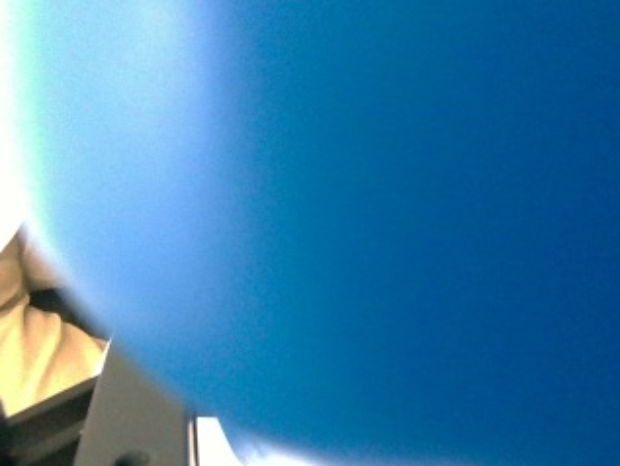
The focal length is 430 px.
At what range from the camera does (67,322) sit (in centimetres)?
37.8

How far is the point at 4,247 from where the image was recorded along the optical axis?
0.326m

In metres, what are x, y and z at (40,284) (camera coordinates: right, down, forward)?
(-0.228, 0.044, 0.365)

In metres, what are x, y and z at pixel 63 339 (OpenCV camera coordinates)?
(-0.192, 0.083, 0.336)

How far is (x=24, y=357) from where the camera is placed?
30.2cm

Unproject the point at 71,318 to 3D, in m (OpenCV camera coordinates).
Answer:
(-0.211, 0.075, 0.382)

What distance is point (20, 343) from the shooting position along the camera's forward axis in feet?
1.014

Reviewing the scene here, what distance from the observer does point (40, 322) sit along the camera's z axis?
13.20 inches

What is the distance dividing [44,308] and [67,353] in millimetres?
73

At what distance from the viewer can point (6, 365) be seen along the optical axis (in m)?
0.291

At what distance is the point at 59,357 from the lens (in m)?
0.318

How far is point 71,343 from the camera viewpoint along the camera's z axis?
0.334 metres

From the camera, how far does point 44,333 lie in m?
0.328
